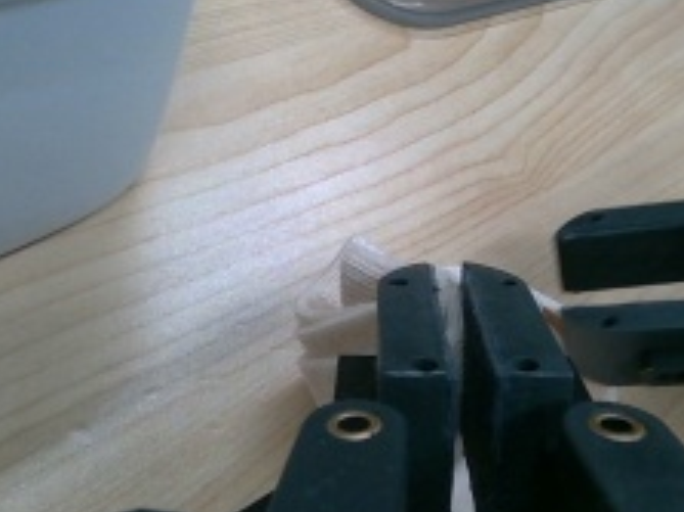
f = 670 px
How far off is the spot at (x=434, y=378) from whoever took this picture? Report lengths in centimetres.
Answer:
Depth: 7.7cm.
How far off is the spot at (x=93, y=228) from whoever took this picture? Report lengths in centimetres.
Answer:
Depth: 16.3cm.
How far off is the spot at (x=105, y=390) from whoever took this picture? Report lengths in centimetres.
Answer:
Depth: 14.4cm.
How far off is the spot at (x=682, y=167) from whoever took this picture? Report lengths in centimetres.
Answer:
Depth: 27.0cm.
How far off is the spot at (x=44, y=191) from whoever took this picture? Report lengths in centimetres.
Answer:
Depth: 13.8cm.
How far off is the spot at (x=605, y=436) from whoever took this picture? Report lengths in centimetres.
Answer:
Depth: 6.6cm.
